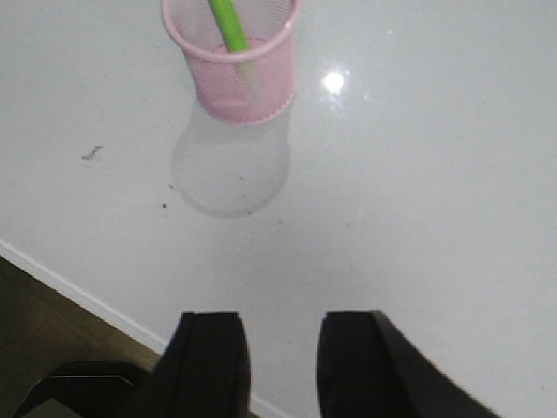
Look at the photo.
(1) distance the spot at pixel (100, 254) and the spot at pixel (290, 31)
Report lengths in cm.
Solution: roughly 21.1 centimetres
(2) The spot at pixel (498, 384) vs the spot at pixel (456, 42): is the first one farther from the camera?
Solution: no
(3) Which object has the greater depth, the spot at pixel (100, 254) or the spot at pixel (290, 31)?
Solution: I think the spot at pixel (100, 254).
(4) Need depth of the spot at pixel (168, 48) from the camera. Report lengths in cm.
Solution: Somewhere near 44.5 centimetres.
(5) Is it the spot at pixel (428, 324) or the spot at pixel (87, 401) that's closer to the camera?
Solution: The spot at pixel (428, 324) is closer to the camera.
